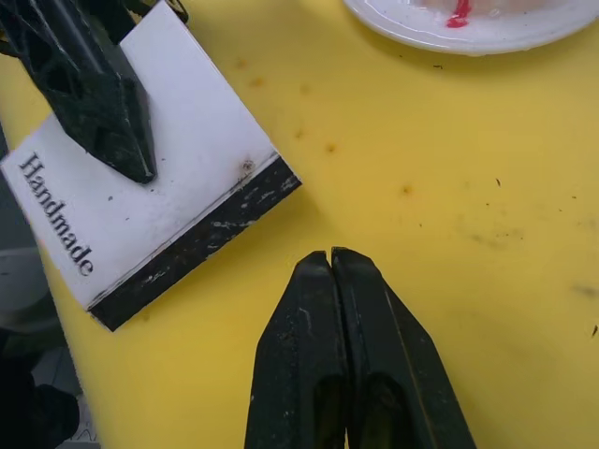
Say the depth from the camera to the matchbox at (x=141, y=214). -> Maybe 4.6 in.
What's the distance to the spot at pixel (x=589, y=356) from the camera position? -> Around 4.0 in.
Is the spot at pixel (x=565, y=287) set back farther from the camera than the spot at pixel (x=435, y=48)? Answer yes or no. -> No
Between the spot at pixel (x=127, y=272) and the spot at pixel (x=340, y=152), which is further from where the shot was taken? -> The spot at pixel (x=340, y=152) is farther.
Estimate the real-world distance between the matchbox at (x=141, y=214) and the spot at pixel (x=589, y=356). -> 5.5 in or so.
